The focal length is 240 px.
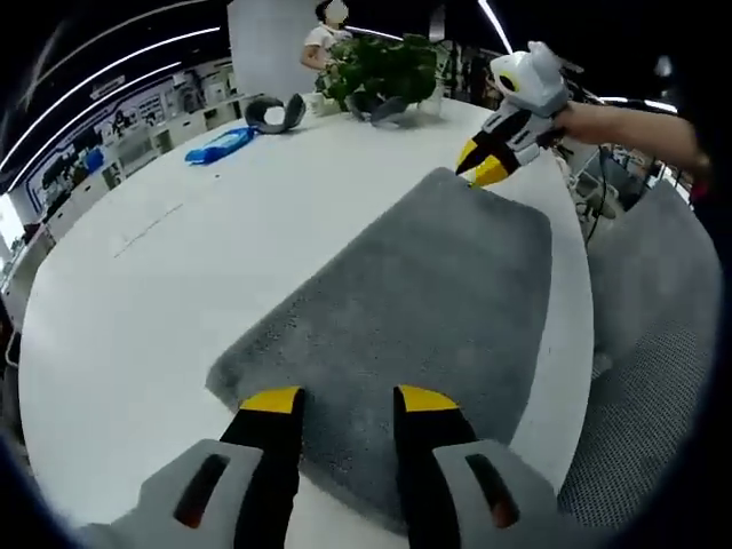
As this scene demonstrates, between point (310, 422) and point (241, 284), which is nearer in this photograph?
point (310, 422)

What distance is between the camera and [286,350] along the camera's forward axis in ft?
0.503

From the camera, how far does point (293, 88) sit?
2309mm

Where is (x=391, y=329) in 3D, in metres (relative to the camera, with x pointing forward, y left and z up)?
(0.164, -0.023, -0.036)

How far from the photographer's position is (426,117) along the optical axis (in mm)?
661

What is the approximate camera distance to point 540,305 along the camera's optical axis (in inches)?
6.97

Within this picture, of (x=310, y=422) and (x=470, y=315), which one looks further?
(x=470, y=315)

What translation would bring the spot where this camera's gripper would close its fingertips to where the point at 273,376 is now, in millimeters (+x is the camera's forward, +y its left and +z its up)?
(16, 52, -13)

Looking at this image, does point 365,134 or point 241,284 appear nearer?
point 241,284

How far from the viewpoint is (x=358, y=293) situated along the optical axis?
0.185 metres

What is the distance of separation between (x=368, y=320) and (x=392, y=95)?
62.0cm

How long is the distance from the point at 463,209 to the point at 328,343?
0.223 metres

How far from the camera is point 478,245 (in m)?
0.225

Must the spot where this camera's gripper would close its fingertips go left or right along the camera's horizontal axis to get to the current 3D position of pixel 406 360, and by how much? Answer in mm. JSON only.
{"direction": "right", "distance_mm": 34}

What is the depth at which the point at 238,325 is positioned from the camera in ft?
0.558

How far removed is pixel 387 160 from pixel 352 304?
0.293m

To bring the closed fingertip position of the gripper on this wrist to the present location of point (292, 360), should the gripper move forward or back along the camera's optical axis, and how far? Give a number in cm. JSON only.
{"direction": "forward", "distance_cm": 2.4}

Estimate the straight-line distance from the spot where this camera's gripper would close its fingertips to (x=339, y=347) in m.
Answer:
0.033

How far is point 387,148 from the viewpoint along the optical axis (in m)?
0.417

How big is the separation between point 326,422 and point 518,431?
129 mm

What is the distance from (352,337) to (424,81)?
2.315 feet

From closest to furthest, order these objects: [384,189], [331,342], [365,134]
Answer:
[331,342] → [384,189] → [365,134]

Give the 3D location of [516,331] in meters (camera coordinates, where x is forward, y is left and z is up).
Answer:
(0.161, -0.127, -0.042)

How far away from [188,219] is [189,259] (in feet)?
0.323

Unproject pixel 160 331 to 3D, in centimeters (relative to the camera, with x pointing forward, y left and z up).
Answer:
(16.1, 17.8, -4.7)

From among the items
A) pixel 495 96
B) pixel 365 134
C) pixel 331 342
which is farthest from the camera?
pixel 495 96

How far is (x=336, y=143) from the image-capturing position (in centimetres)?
43.4
